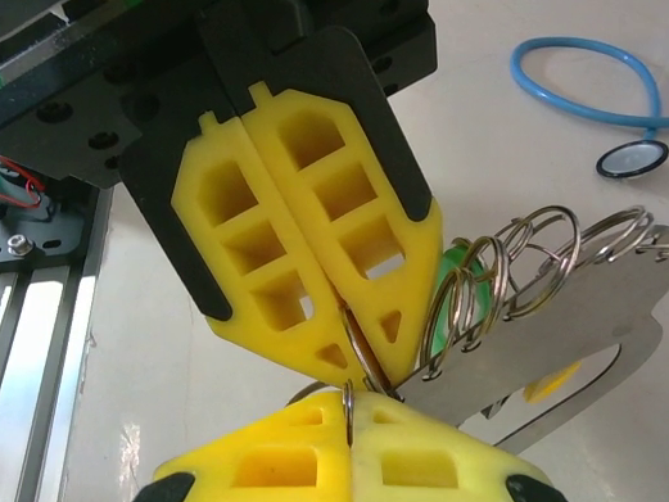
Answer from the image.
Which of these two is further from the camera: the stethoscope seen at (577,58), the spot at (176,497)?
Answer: the stethoscope seen at (577,58)
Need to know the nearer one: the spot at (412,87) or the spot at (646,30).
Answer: the spot at (412,87)
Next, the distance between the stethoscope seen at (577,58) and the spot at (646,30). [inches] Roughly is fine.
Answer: 4 inches
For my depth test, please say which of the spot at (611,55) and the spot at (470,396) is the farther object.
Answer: the spot at (611,55)
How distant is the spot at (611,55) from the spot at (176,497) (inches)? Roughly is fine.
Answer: 21 inches
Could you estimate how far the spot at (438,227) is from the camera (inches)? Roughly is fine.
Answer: 4 inches
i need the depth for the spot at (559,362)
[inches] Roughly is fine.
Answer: 4 inches
